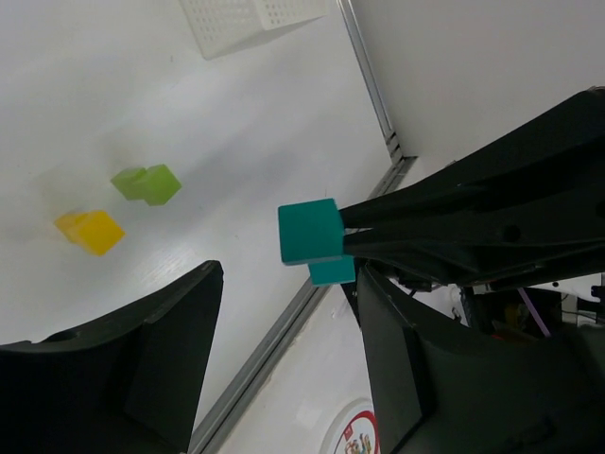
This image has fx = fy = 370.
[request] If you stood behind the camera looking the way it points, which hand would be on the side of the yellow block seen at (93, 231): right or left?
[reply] left
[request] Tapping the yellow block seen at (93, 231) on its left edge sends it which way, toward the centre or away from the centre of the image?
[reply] toward the centre
